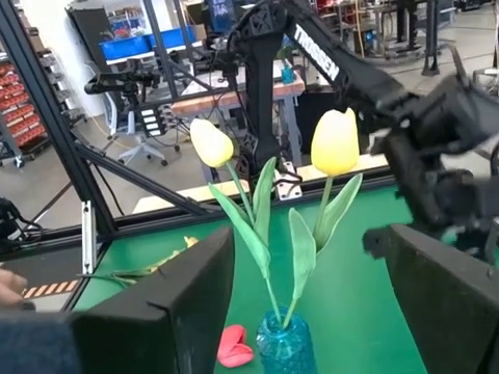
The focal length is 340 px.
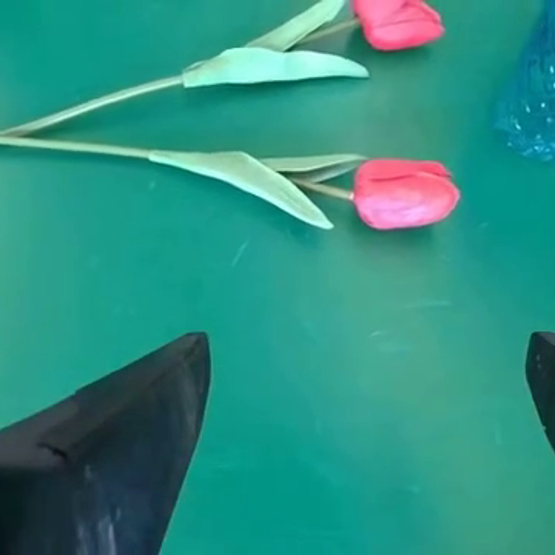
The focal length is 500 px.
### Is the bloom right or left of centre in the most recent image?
Right

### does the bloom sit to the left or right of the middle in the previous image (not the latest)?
Right

